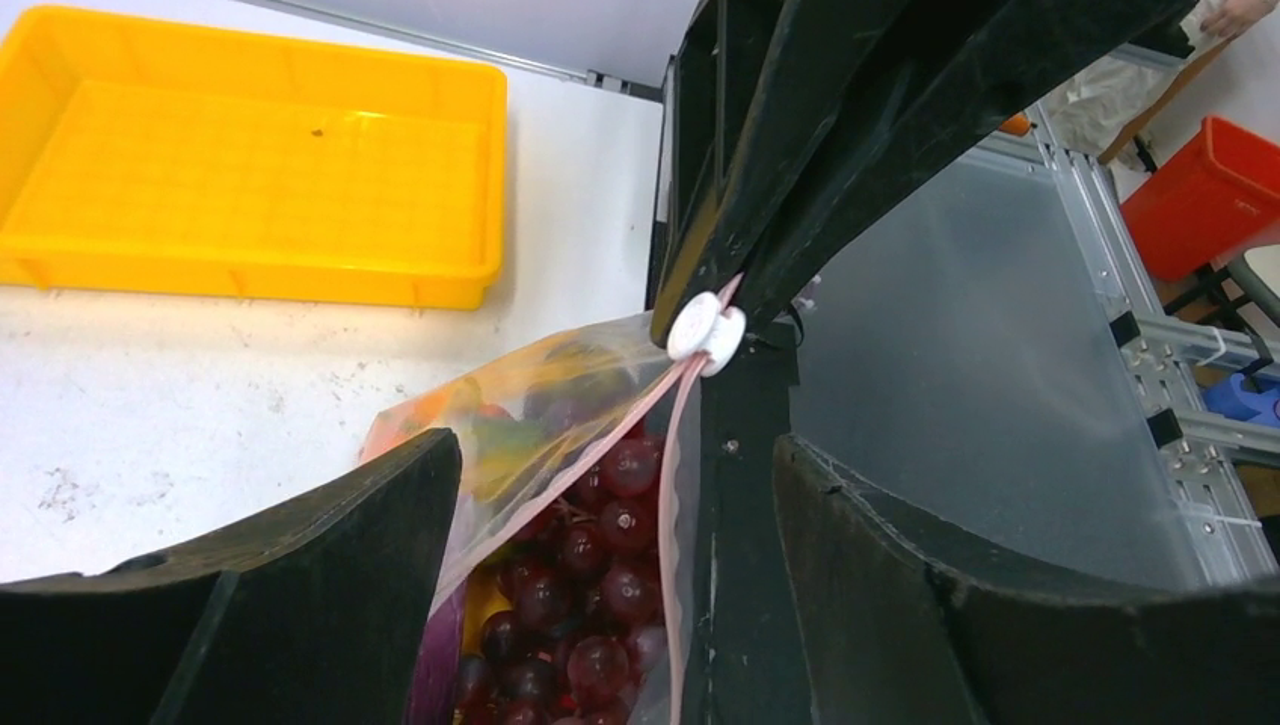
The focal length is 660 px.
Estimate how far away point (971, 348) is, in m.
0.634
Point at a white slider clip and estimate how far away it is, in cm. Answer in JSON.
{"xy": [708, 328], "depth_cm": 13.3}
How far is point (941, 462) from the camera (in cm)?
55.5
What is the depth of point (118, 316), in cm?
46.0
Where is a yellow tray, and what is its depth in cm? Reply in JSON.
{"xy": [237, 165], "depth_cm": 54.9}
